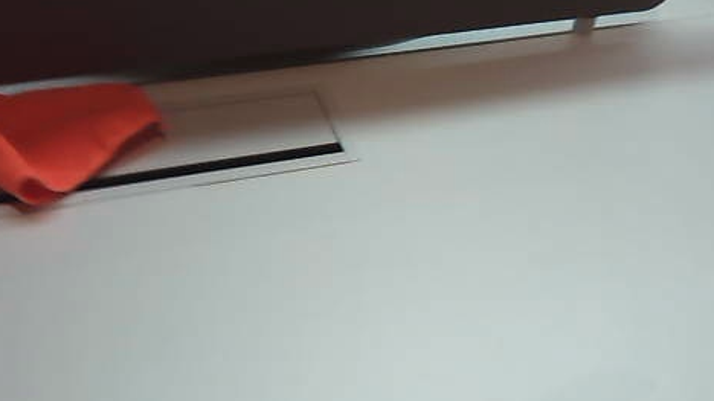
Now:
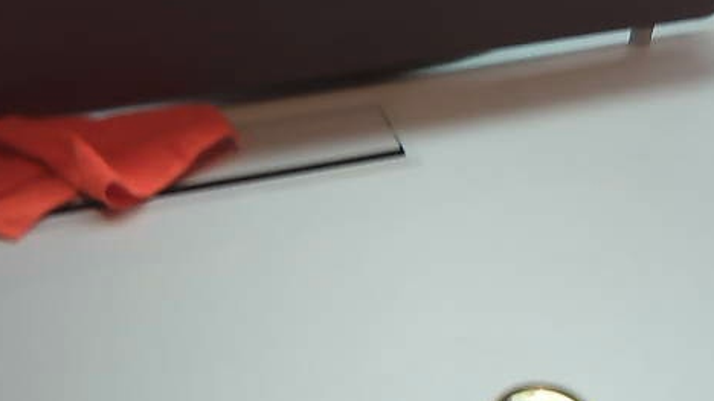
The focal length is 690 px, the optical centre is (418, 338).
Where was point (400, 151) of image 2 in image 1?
[337, 146]
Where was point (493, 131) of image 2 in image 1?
[432, 127]
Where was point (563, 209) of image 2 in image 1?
[500, 219]
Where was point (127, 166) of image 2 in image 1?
[43, 157]
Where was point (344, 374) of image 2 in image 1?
[276, 399]
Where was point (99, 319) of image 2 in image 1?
[17, 334]
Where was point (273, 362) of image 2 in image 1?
[204, 385]
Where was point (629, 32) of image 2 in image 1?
[571, 21]
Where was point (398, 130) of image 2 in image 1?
[335, 121]
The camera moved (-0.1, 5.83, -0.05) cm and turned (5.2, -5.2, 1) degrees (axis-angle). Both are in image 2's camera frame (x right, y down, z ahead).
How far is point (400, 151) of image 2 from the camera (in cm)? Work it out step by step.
Match in image 1: (337, 146)
Lens distortion: small
With the camera's turn undone = (337, 146) rotated by (-5.2, 5.2, -1) degrees = (398, 214)
Disparity in y = 214 - 151 = 63 px
Pixels from centre = 214 - 338 = -124 px
Depth = (focal length * move down - pixels from centre * move ahead) / disparity = (690 * 5.83 - (-124) * (-0.05)) / 63 = (4022.7 - 6.2) / 63 = 4016.5 / 63 = 63.8 cm
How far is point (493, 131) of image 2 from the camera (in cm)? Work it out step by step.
Match in image 1: (432, 127)
Lens distortion: small
With the camera's turn undone = (432, 127) rotated by (-5.2, 5.2, -1) degrees = (491, 192)
Disparity in y = 192 - 131 = 61 px
Pixels from centre = 192 - 338 = -146 px
Depth = (focal length * move down - pixels from centre * move ahead) / disparity = (690 * 5.83 - (-146) * (-0.05)) / 61 = (4022.7 - 7.3) / 61 = 4015.4 / 61 = 65.8 cm
